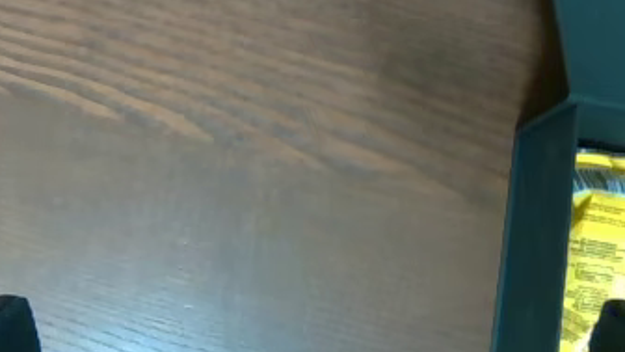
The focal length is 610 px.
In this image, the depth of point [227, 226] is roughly 37.5 centimeters.
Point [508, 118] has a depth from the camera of 38.6 centimeters.
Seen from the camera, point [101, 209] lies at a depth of 37.5 centimeters.
